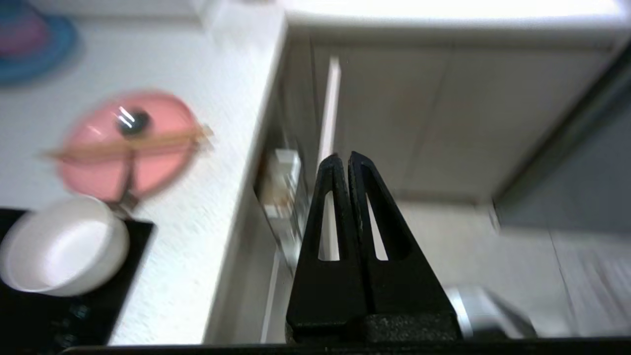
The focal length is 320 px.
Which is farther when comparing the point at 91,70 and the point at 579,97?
the point at 579,97

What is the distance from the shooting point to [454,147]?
0.983 meters

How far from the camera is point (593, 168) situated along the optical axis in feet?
2.888

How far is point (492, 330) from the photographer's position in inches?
33.84

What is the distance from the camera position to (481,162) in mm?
1035

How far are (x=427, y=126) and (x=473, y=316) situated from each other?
1.784 ft

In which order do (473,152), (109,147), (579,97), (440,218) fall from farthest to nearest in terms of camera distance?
(440,218), (473,152), (579,97), (109,147)

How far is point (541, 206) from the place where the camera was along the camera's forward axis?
3.533 ft

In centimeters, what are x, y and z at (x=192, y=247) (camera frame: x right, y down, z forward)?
(-15.5, 8.3, 40.9)

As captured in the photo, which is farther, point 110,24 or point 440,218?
point 440,218

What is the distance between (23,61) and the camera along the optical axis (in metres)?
0.601

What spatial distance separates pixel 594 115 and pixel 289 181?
0.720 metres

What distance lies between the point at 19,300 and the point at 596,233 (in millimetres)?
1647

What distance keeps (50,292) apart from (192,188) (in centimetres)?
19.2

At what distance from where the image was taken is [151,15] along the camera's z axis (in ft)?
2.086

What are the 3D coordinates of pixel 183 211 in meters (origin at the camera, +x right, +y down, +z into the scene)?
(-0.178, 0.040, 0.438)

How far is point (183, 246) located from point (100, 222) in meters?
0.105

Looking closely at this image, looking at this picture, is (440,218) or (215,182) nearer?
(215,182)

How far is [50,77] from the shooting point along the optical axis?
0.612 metres

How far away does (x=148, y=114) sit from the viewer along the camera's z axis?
1.706 feet

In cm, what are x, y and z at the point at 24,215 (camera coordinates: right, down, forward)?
(-40.6, 4.7, 44.9)

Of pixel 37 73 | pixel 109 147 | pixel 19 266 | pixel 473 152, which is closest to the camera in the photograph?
pixel 19 266

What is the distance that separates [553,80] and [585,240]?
809 millimetres
